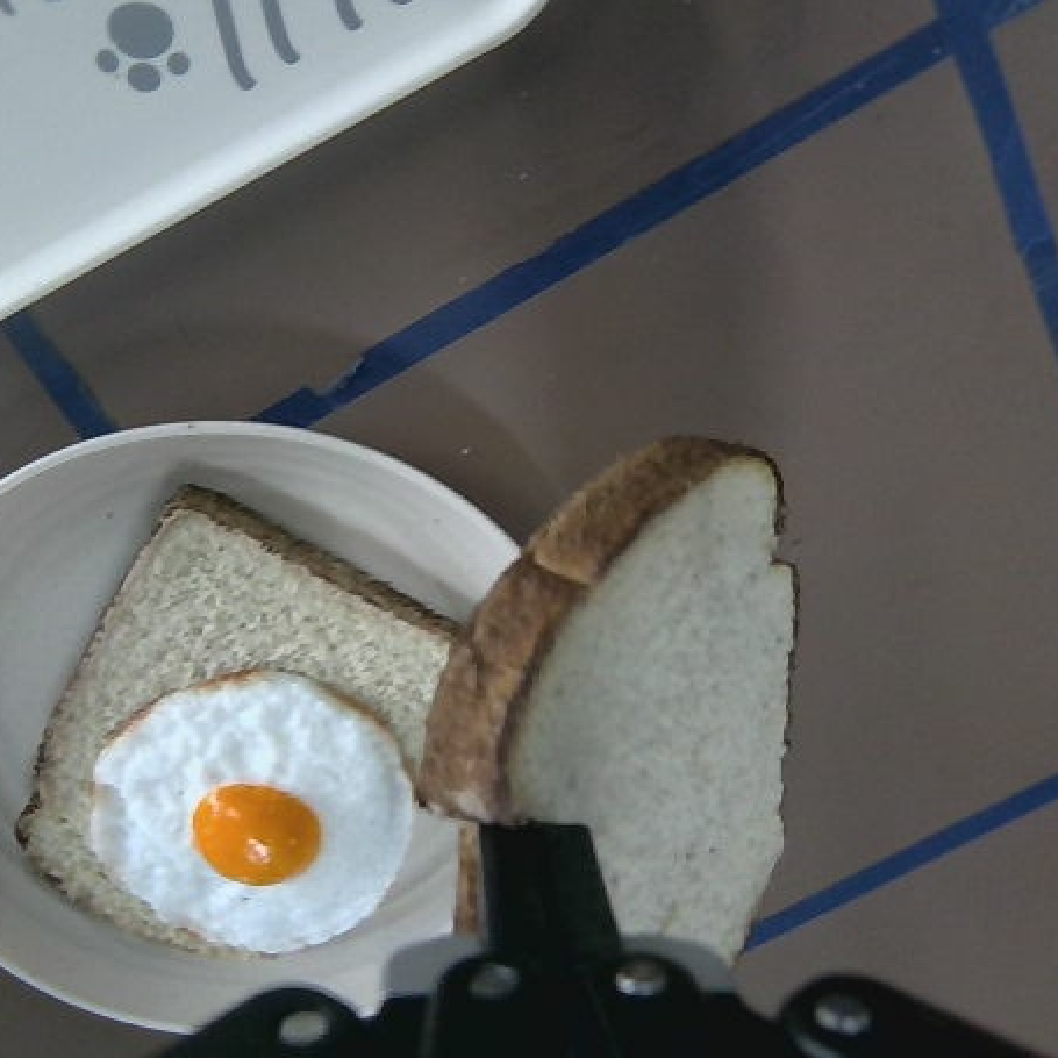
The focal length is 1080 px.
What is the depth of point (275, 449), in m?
0.268
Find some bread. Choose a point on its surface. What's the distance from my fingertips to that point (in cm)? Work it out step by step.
Where the fingertips would meet: at (532, 889), depth ≈ 16.0 cm
Bread: at (612, 698), depth ≈ 15.8 cm
Forward = object depth - fingertip depth = 15.8 - 16.0 = -0.2 cm
Right of the fingertips ≈ 1.2 cm
Down from the fingertips ≈ -2.9 cm
Straight-line distance = sqrt(forward^2 + right^2 + down^2) = sqrt((-0.2)^2 + 1.2^2 + (-2.9)^2) = 3.1 cm
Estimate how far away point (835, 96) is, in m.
0.272
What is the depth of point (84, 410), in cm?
28.4
